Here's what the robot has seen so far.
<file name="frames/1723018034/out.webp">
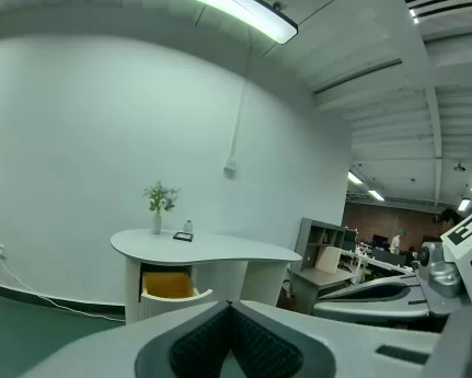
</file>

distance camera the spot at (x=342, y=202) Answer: roughly 2.23 metres
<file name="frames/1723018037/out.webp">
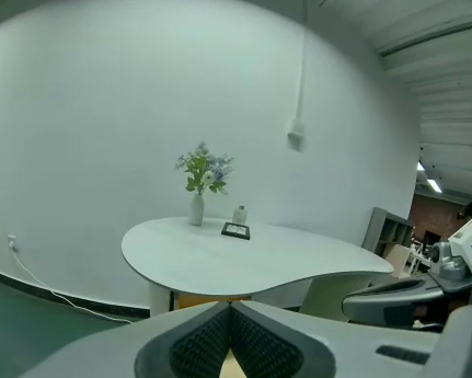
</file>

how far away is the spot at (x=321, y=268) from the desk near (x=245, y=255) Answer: roughly 0.25 metres
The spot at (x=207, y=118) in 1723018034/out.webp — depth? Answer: roughly 1.29 metres
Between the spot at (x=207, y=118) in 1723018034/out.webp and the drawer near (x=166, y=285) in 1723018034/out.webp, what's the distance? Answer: roughly 1.20 metres
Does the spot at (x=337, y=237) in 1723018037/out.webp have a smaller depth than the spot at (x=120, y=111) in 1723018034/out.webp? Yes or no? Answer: no
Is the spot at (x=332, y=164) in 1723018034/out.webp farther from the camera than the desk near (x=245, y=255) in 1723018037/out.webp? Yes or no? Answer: yes
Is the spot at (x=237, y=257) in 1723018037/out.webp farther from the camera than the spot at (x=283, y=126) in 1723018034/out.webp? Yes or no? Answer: no
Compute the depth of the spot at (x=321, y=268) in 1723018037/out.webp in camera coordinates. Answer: roughly 0.46 metres
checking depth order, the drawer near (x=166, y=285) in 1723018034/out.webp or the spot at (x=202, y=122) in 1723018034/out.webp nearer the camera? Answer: the drawer near (x=166, y=285) in 1723018034/out.webp
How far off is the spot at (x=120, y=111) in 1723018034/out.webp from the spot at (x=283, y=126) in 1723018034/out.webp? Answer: roughly 1.42 metres
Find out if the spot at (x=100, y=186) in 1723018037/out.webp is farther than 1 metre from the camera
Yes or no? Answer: no
